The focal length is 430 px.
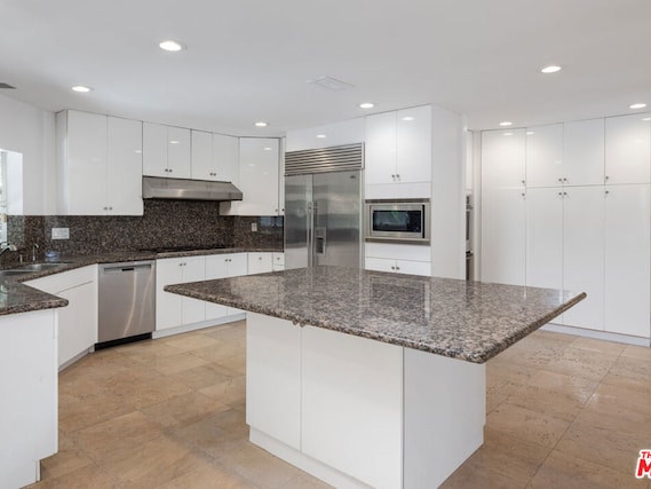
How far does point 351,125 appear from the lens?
452 centimetres

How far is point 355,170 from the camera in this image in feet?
14.8

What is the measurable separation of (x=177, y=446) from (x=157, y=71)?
246 cm

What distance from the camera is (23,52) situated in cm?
271

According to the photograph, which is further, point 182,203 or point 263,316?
point 182,203

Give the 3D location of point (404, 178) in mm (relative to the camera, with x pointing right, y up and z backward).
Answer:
(757, 636, -4150)

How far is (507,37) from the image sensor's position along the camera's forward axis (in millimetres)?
2490

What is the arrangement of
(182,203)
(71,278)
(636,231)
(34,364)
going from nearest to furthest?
(34,364), (71,278), (636,231), (182,203)

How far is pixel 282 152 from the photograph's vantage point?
5535mm

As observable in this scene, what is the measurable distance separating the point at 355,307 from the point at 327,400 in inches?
21.2

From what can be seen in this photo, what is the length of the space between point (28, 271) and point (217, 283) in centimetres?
195

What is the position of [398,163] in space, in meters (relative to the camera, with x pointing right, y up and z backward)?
(0.71, 0.78, -4.18)

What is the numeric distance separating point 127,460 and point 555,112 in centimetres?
460

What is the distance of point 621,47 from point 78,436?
4.01 m

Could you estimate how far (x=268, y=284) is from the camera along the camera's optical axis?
236 cm

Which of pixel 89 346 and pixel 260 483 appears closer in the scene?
pixel 260 483

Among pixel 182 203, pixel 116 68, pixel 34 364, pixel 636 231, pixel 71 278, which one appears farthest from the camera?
pixel 182 203

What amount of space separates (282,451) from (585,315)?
3862mm

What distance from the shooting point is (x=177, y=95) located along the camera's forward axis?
3.63m

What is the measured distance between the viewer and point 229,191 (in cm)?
529

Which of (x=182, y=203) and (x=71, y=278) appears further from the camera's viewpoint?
(x=182, y=203)

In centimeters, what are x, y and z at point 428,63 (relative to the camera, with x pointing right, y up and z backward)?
(69, 122, -291)

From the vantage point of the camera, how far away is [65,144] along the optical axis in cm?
418
